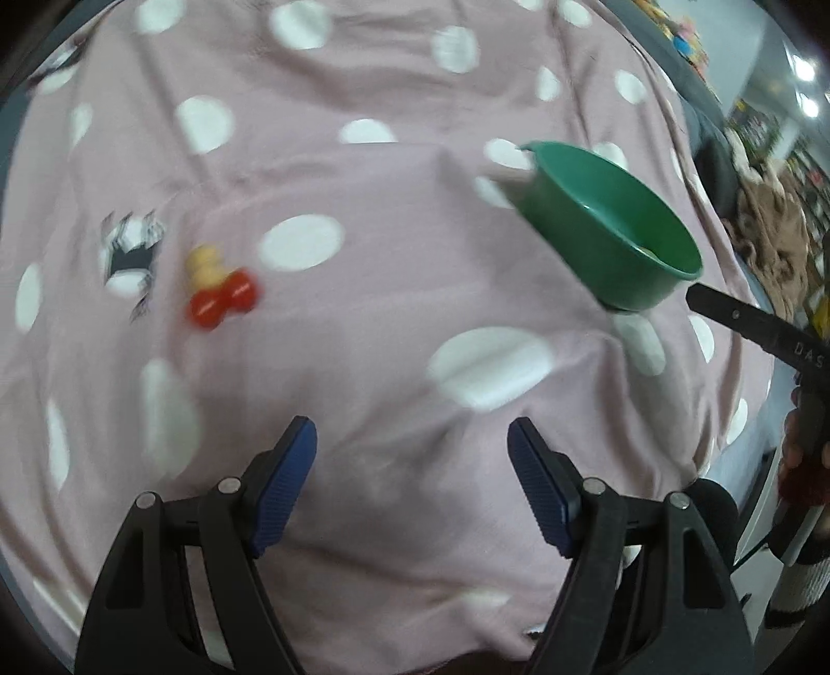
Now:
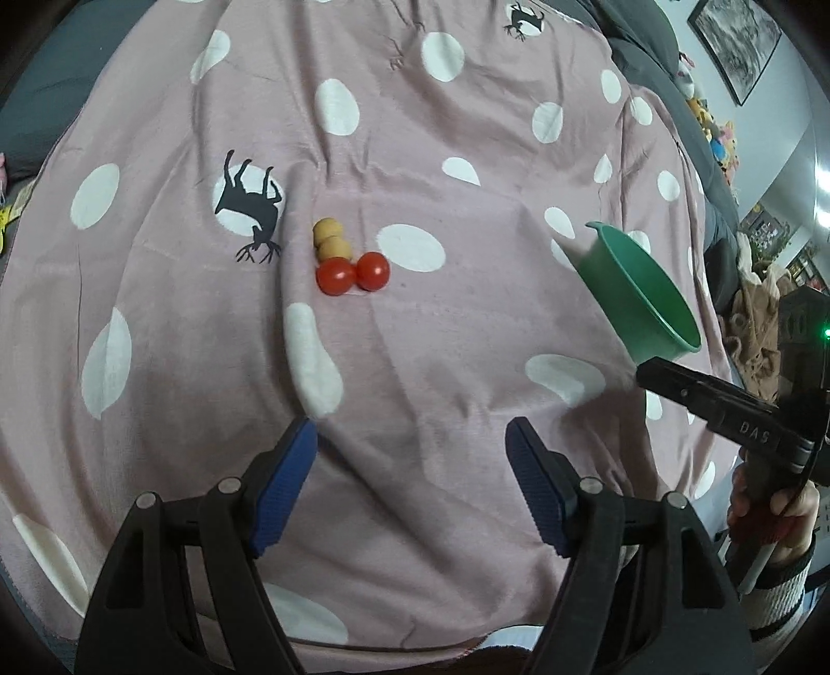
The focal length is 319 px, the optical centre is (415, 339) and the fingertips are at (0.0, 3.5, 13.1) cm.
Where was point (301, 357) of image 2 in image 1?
[149, 422]
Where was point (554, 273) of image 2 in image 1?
[485, 219]
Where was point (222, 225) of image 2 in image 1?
[115, 289]
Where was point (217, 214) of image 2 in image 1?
[108, 281]
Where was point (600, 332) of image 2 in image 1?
[552, 282]
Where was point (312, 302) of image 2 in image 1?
[172, 352]
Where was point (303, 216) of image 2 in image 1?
[166, 259]
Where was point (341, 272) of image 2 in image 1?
[205, 305]
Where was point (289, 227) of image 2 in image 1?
[152, 277]
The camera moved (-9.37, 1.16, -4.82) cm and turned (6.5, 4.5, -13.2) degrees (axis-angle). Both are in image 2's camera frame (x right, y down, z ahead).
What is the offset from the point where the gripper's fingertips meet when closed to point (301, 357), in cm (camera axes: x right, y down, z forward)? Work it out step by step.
In image 1: (149, 422)
Lens distortion: too large to triangulate
Depth by eye ≈ 15.0 cm
Right of the camera ≈ -5.7 cm
Down from the camera ≈ 0.9 cm
Offset = (right, down, depth) - fingertips = (-5.7, 0.9, 15.0) - (0.0, 3.5, 13.1) = (-5.7, -2.6, 1.9) cm
Between the fingers? no
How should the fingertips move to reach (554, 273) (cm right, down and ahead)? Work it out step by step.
In image 1: (485, 219)
Lens distortion: too large to triangulate
Depth by eye ≈ 32.0 cm
Right of the camera ≈ 15.2 cm
Down from the camera ≈ -7.2 cm
Offset = (right, down, depth) - fingertips = (15.2, -7.2, 32.0) - (0.0, 3.5, 13.1) = (15.2, -10.7, 18.9) cm
Between the fingers? no
